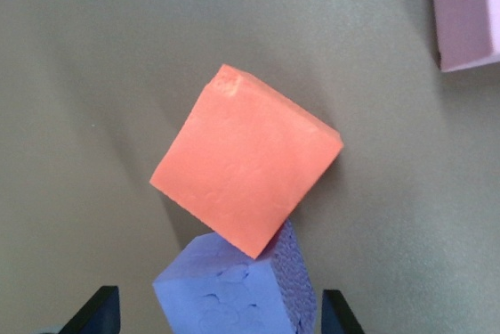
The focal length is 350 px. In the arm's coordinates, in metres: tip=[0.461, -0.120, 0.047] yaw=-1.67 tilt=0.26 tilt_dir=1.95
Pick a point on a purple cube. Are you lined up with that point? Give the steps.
Purple cube: at (236, 319)
Spot straight below the gripper: (221, 307)
Offset right in the picture ≈ 0.009 m
Offset up in the picture ≈ -0.002 m
Picture right, in the arm's axes = (cos(yaw), sin(yaw)) = (cos(-1.67), sin(-1.67)) = (-0.099, -0.995)
Picture up, in the arm's axes = (-sin(yaw), cos(yaw)) = (0.995, -0.099)
Move = offset right * picture right + offset up * picture up = 0.009 * (-0.099, -0.995) + (-0.002) * (0.995, -0.099) = (-0.003, -0.009) m
New position = tip + move = (0.461, -0.120) + (-0.003, -0.009) = (0.458, -0.129) m
Length of the move = sqrt((-0.003)^2 + (-0.009)^2) = 0.009 m
Lined up (within 0.02 m)? 0.009 < 0.02, so yes
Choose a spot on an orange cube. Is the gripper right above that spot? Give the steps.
Orange cube: at (244, 168)
Spot straight below the gripper: (221, 307)
Offset right in the picture ≈ 0.014 m
Offset up in the picture ≈ 0.069 m
Picture right, in the arm's axes = (cos(yaw), sin(yaw)) = (cos(-1.67), sin(-1.67)) = (-0.099, -0.995)
Picture up, in the arm's axes = (-sin(yaw), cos(yaw)) = (0.995, -0.099)
Move = offset right * picture right + offset up * picture up = 0.014 * (-0.099, -0.995) + 0.069 * (0.995, -0.099) = (0.067, -0.021) m
New position = tip + move = (0.461, -0.120) + (0.067, -0.021) = (0.528, -0.141) m
Length of the move = sqrt(0.067^2 + (-0.021)^2) = 0.070 m
Lined up (within 0.02 m)? 0.070 >= 0.02, so no
